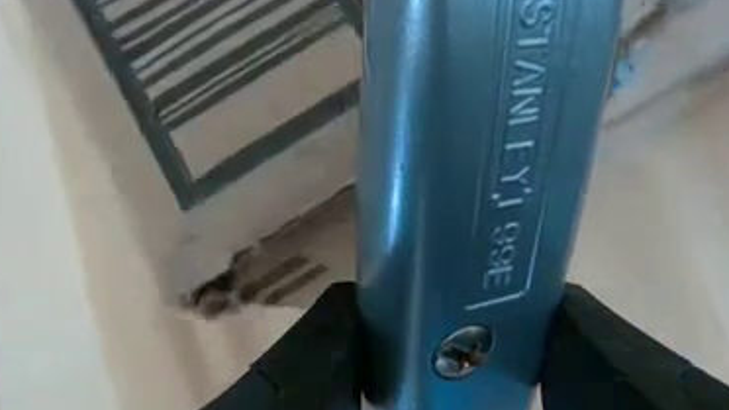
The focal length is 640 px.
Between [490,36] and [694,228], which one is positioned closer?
[490,36]

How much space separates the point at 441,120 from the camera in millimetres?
73

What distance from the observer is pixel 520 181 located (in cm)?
7.9

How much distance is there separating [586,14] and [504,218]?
0.026 meters

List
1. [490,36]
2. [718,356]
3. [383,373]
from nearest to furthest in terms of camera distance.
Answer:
[490,36] → [383,373] → [718,356]

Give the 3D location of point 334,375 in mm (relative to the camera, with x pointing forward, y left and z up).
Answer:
(74, 3, -20)

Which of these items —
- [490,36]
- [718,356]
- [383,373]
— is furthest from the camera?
[718,356]

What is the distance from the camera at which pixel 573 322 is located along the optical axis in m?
0.087

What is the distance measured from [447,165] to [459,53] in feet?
0.043

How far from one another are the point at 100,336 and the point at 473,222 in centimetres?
21.0

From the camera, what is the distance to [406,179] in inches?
3.04

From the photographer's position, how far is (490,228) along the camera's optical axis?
0.265 ft

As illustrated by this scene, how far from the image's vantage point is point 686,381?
2.74 inches

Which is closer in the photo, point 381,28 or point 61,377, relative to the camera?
point 381,28

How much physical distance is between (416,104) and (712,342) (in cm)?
20.2

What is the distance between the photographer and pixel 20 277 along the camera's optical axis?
0.256 metres

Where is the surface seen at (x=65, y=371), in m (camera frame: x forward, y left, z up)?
(0.248, 0.114, -0.064)

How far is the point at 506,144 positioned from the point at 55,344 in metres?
0.228

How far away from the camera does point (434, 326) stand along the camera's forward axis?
0.085 m

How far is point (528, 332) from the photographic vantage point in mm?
91

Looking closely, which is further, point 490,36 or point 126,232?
point 126,232

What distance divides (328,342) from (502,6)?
46 millimetres

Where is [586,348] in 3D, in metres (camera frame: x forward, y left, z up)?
(0.080, -0.028, -0.018)
